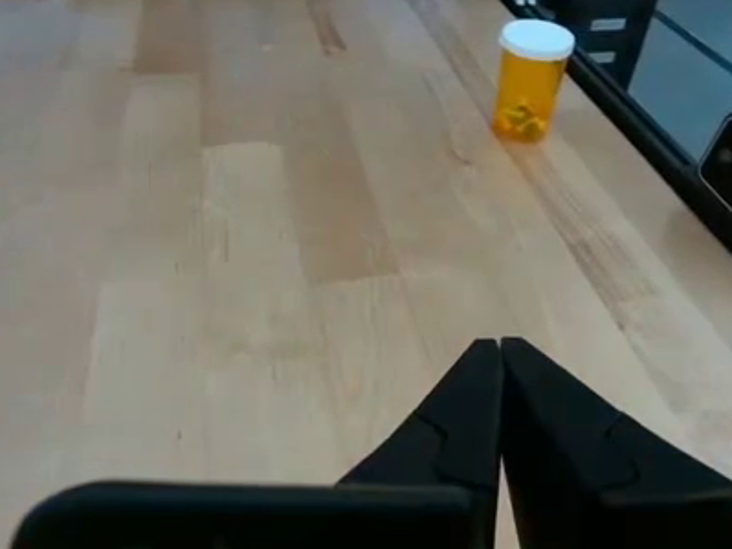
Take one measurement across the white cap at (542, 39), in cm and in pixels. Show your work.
Actual span ≈ 4.6 cm
Endpoints: (499, 39), (573, 39)
Span in pixels = 573 − 499 = 74 px
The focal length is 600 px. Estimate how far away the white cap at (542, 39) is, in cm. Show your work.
Distance from the camera = focal length × actual span / span in pixels = 600 × 4.6 / 74 = 37.3 cm
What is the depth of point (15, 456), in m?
0.216
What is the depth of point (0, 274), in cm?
27.8
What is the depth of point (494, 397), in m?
0.080
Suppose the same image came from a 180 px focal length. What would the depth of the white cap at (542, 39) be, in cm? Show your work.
Distance from the camera = focal length × actual span / span in pixels = 180 × 4.6 / 74 = 11.2 cm
